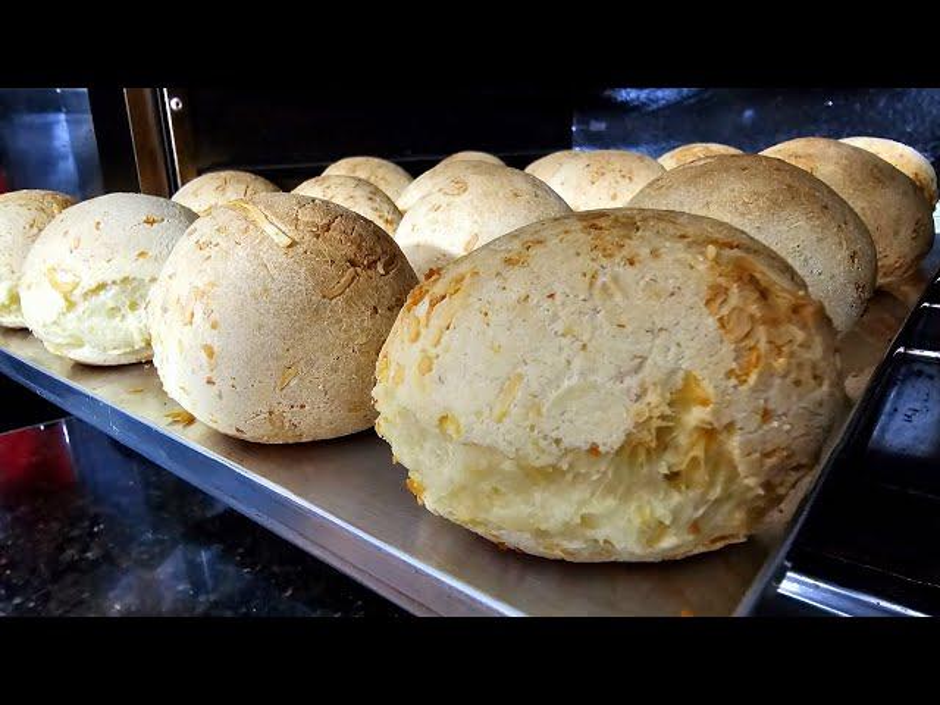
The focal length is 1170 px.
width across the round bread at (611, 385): 7.3 centimeters
